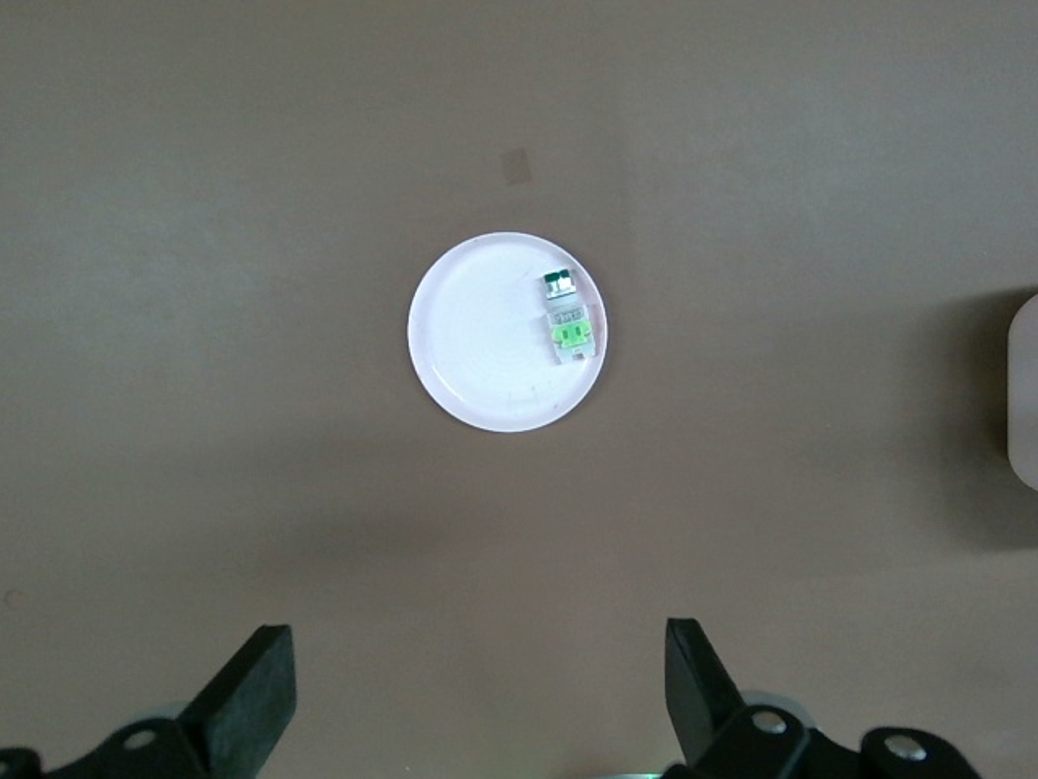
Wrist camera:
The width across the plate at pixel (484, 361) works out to 18.5 centimeters.
